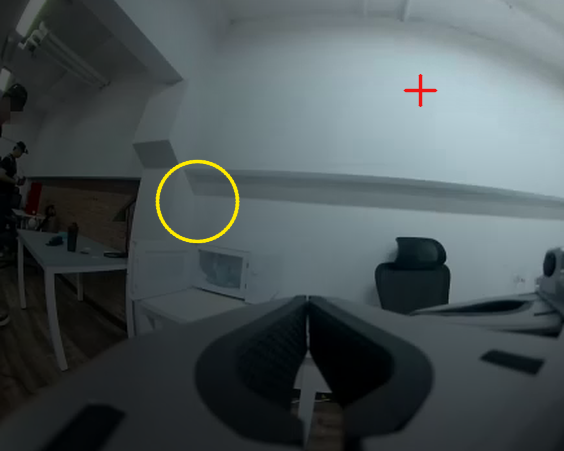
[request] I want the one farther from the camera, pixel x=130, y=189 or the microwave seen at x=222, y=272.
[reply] Pixel x=130, y=189.
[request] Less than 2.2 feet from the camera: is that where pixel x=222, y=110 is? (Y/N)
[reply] N.
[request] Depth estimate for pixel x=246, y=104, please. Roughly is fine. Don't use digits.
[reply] Four feet.
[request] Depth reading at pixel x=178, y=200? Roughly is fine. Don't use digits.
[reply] Four feet.
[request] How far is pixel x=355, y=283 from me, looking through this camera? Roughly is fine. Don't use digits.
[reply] Four feet.
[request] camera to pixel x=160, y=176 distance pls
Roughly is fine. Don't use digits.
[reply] Four feet.
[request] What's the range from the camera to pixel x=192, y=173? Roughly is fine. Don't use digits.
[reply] Four feet.
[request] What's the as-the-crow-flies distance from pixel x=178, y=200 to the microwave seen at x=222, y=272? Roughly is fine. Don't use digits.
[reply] Two feet.
